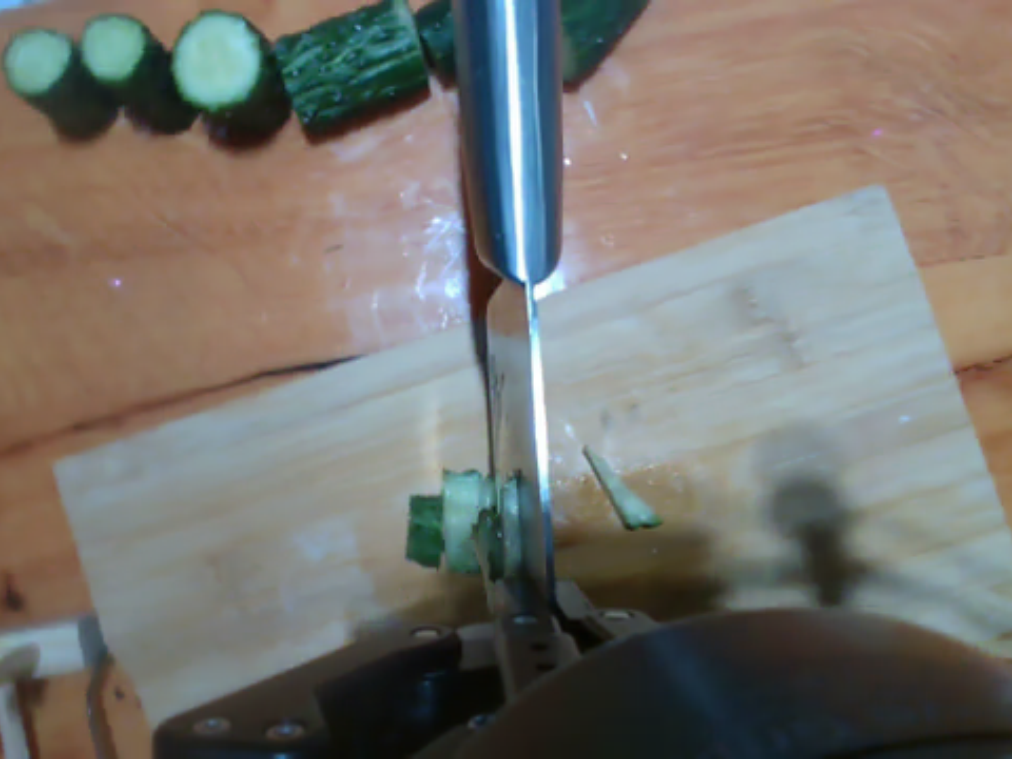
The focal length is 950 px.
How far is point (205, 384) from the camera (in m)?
0.390
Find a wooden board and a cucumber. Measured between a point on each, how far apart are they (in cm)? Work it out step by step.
Wooden board: pixel (747, 370), depth ≈ 35.0 cm
Cucumber: pixel (353, 64), depth ≈ 35.1 cm
Gap in the image plane ≈ 18.3 cm
Depth gap = 35.1 - 35.0 = 0.1 cm
Straight-line distance = √(gap in the image plane² + depth gap²) = √(18.3² + 0.1²) = 18.3 cm
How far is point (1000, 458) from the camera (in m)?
0.352
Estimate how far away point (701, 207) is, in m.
0.369
